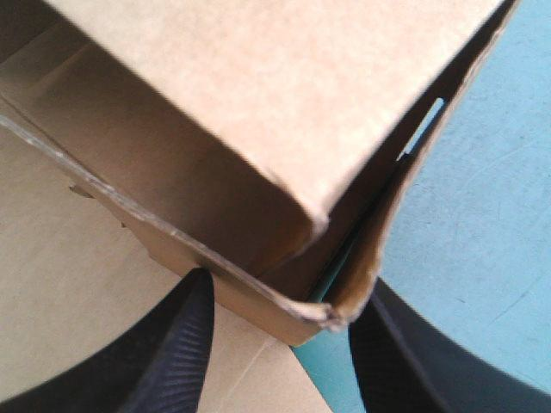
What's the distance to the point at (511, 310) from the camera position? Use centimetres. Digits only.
25.6
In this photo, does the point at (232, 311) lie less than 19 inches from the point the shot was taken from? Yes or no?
Yes.
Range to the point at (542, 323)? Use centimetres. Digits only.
25.4
